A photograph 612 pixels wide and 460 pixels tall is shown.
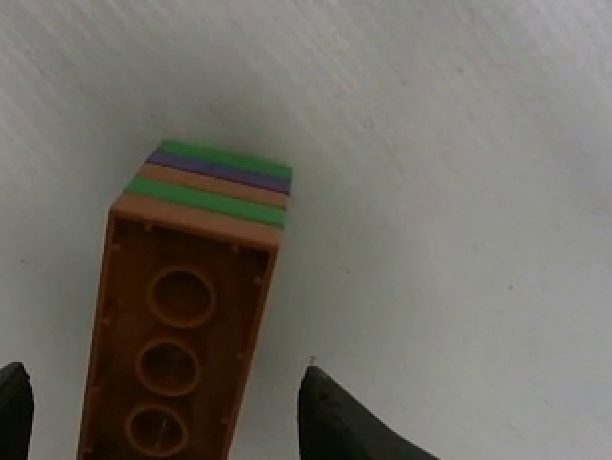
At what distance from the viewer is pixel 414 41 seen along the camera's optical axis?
17.9 centimetres

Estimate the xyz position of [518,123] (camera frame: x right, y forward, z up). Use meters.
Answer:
(0.046, 0.185, 0.023)

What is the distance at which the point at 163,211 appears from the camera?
14.3 centimetres

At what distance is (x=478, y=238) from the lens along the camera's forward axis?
195 mm

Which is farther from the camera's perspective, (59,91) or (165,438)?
(59,91)

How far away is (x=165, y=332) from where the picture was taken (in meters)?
0.15

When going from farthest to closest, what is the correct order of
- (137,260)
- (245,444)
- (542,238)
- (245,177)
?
(245,444), (542,238), (245,177), (137,260)

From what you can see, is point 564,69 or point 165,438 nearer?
point 165,438

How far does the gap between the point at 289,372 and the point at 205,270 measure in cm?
7.3

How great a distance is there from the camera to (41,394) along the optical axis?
217 mm

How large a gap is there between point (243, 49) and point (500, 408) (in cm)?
11.4

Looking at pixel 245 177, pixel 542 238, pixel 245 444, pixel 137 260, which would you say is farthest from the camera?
pixel 245 444

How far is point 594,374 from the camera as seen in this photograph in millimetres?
207

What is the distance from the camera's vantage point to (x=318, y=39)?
179 millimetres

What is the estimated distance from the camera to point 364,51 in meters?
0.18

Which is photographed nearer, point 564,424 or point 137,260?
point 137,260

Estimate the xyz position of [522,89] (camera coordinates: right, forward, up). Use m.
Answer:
(0.046, 0.182, 0.030)

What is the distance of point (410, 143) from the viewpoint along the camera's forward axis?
0.614 ft

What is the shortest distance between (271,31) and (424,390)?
0.328 feet

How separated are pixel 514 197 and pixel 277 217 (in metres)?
0.07

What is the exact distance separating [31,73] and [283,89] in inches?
2.37

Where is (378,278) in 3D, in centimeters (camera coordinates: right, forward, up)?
(1.7, 20.0, -1.2)

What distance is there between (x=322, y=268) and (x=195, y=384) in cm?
5.7
